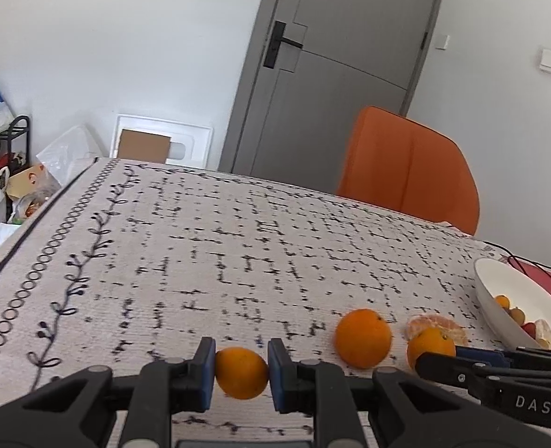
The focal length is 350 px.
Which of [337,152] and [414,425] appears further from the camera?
[337,152]

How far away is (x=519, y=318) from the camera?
12.75 inches

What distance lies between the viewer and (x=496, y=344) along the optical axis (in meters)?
0.307

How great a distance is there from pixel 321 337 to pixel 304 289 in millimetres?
51

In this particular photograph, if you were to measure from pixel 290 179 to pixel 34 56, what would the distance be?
4.851 ft

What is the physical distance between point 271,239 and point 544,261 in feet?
3.363

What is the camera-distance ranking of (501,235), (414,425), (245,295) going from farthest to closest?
1. (501,235)
2. (245,295)
3. (414,425)

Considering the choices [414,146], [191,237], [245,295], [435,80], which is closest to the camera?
[245,295]

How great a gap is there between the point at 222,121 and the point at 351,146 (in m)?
1.031

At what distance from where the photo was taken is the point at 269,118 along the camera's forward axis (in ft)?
5.446

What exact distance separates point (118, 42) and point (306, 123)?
1.001 meters

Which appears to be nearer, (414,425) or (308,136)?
(414,425)

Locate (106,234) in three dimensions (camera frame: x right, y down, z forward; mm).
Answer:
(-148, 7, 282)

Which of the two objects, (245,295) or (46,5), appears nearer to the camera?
(245,295)

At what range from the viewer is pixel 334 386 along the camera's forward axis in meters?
0.084

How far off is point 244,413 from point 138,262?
14.8 centimetres

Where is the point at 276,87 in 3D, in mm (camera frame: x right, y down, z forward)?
(14, -657, 1598)

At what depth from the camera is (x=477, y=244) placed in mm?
574

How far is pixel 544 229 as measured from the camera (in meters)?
0.897

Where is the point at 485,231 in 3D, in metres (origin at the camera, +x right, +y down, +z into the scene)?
(0.802, 0.007, 1.162)

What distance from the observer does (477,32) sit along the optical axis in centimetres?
123.6

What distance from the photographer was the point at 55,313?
0.183 meters

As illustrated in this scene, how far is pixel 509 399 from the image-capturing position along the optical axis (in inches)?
5.17
